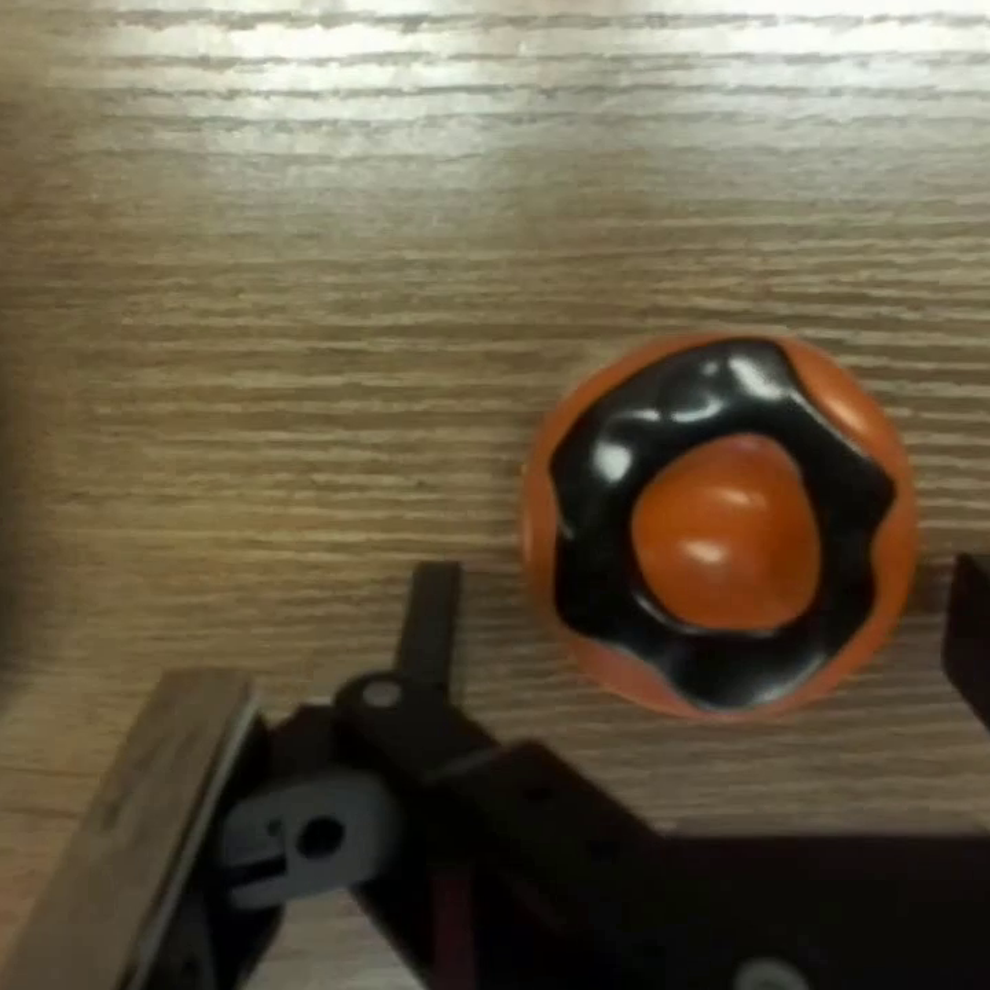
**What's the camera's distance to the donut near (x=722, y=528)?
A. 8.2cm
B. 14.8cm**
B

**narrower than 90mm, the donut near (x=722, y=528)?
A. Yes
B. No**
A

